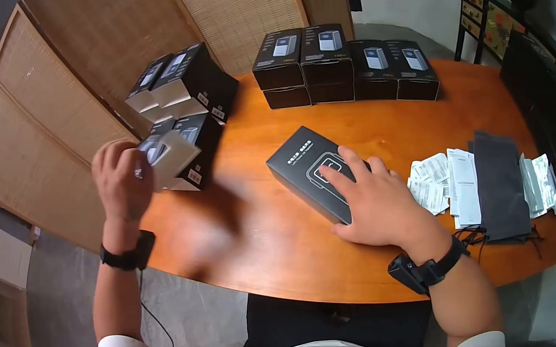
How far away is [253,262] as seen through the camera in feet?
1.240

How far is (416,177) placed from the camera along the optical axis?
1.155ft

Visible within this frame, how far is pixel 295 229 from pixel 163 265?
293mm

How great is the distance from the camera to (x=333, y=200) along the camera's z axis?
321 millimetres

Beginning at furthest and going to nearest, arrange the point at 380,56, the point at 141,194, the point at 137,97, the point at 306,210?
the point at 137,97 > the point at 380,56 > the point at 306,210 > the point at 141,194

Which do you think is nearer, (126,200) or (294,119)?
(126,200)

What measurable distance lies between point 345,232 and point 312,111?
304 millimetres

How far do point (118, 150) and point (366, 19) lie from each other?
2.781m

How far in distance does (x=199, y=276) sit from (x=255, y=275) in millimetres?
117

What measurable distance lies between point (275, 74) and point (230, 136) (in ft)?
0.608

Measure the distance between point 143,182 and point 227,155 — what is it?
241 mm

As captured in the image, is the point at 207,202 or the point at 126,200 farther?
the point at 207,202

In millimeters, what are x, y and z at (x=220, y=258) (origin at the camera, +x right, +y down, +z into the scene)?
(-107, 160, 396)

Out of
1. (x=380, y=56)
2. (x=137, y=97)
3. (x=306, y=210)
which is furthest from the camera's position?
(x=137, y=97)

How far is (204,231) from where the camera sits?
431 millimetres

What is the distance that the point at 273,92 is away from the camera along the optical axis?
49.5 centimetres

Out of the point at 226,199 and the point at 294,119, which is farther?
the point at 294,119

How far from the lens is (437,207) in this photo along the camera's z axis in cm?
31.1

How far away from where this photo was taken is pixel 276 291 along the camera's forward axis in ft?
1.118

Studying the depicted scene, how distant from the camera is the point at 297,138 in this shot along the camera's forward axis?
0.396m

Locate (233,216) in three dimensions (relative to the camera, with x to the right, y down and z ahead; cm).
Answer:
(-8.6, 8.5, 43.1)

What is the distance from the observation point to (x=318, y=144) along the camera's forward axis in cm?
38.1

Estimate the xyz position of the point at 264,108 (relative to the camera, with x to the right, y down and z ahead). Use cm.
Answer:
(-3.2, -16.2, 55.4)
